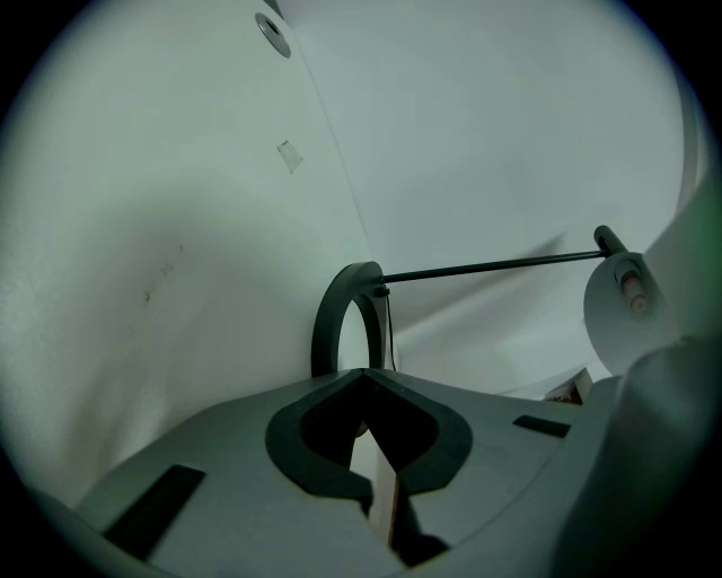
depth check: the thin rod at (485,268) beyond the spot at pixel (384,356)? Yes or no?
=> no
